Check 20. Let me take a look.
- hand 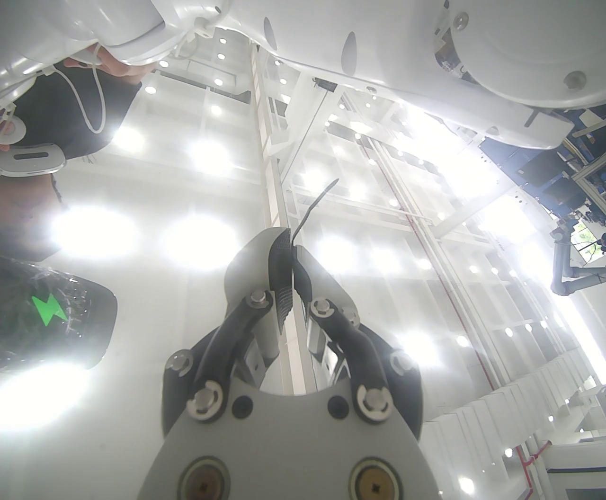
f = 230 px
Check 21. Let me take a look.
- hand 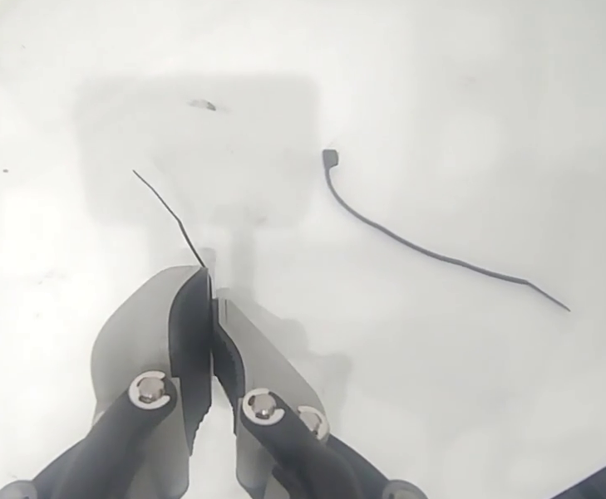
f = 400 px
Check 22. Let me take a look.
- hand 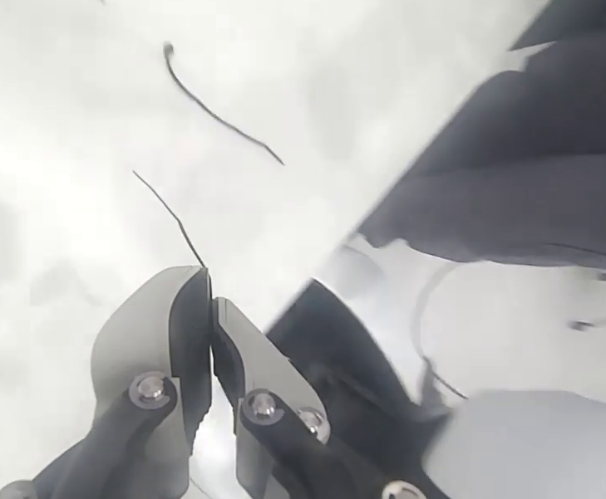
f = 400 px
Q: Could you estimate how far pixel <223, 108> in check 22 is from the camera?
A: 0.23 m.
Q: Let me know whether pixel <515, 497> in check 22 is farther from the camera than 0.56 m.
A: No.
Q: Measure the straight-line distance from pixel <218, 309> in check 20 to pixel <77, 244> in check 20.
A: 1.71 m.
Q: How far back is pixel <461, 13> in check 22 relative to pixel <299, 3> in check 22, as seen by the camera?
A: 0.11 m.
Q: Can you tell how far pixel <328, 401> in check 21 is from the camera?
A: 0.14 m.
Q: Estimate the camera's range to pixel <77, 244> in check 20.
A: 2.35 m.
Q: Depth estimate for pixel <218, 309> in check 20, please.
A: 2.89 m.
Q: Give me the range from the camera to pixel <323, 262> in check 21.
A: 0.13 m.
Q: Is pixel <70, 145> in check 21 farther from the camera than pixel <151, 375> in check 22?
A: Yes.
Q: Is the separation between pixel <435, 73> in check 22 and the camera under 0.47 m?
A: Yes.
